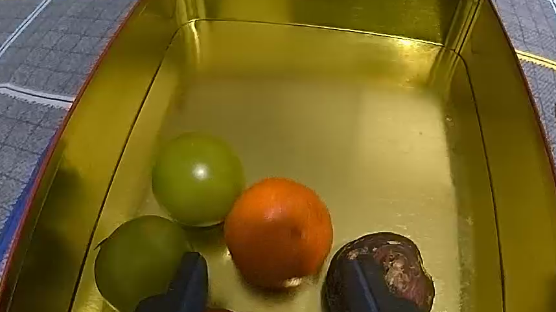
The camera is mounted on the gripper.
To start with the rightmost of the two items in the image, which should the arm pick up, the orange near [279, 224] or the dark brown fruit near [398, 257]?
a. the dark brown fruit
b. the orange
a. the dark brown fruit
If motion from the orange near [279, 224]'s position to the dark brown fruit near [398, 257]'s position continued one more equal step, would it end up to the right or left of the dark brown fruit near [398, 257]?
a. right
b. left
a. right
